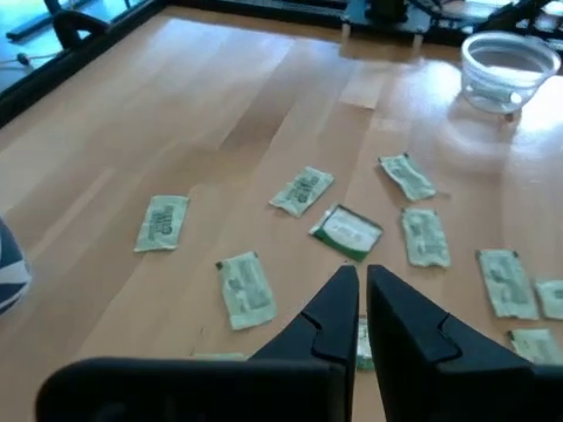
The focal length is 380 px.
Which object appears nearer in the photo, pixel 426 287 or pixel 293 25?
pixel 426 287

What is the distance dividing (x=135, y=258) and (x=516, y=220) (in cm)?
32.8

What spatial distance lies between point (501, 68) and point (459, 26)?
0.14m

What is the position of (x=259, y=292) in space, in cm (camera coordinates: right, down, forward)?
(-1.6, 6.1, 28.7)

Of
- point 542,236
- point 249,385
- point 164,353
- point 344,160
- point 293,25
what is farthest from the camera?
point 293,25

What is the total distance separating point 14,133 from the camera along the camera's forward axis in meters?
0.43

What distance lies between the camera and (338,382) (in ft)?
0.12

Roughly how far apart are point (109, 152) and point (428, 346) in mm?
406

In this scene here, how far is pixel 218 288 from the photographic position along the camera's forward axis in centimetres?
29.2

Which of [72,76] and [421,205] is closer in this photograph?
[421,205]

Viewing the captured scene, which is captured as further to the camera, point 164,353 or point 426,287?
point 426,287

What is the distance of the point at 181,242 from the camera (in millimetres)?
323

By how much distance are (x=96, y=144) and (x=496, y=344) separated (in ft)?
1.42

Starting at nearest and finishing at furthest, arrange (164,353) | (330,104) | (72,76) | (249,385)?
(249,385) → (164,353) → (330,104) → (72,76)

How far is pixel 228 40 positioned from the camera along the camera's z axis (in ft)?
1.87

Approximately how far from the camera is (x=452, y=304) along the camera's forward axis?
0.27 metres

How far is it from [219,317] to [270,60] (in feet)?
1.25

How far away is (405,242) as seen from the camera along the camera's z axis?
312 mm

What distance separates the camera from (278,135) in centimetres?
41.4

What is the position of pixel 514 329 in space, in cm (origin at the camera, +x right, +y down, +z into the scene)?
(16.7, 8.5, 25.6)

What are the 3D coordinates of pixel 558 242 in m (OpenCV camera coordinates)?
(0.238, 0.027, 0.304)

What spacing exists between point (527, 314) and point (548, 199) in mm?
135

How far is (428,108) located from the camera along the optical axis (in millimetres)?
439
